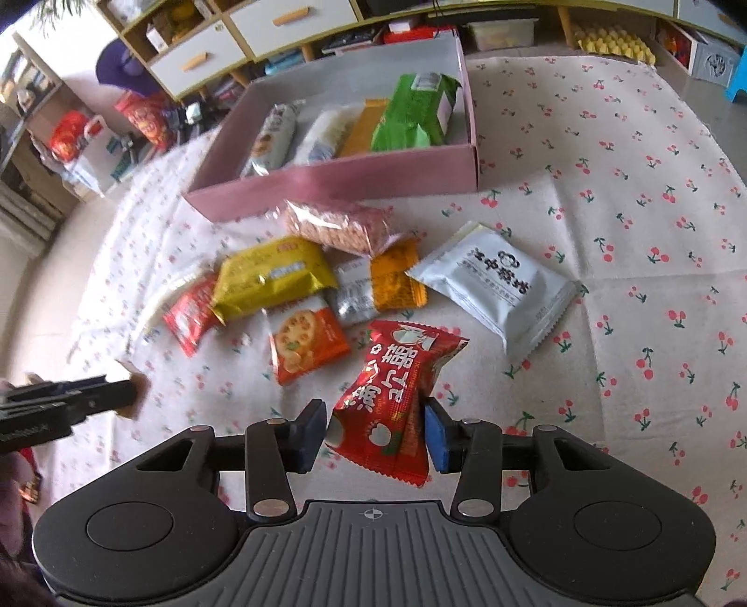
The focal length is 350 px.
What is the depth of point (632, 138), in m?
0.201
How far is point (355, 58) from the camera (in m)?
0.293
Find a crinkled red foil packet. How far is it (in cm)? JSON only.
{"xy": [397, 397], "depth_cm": 12.7}
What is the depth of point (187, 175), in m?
0.369
